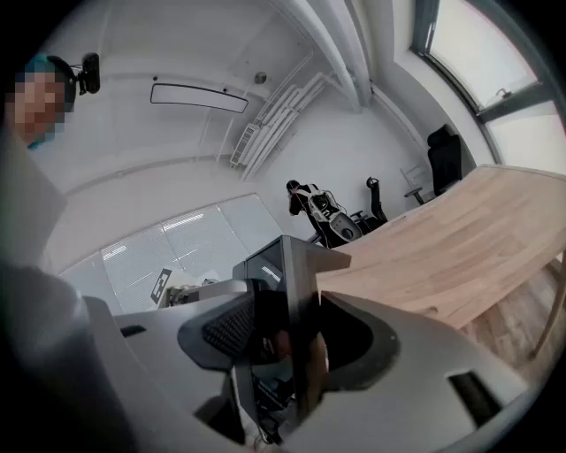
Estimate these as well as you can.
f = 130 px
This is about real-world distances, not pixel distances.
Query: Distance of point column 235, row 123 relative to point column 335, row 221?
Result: approx. 2.64 m
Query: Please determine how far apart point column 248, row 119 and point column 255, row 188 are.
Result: approx. 1.61 m
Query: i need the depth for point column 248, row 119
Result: approx. 2.27 m
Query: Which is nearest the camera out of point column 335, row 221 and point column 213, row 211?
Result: point column 335, row 221
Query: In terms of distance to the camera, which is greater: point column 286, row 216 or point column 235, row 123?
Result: point column 286, row 216
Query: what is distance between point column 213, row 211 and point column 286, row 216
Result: approx. 1.64 m
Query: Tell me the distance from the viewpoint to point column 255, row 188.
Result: approx. 3.32 m
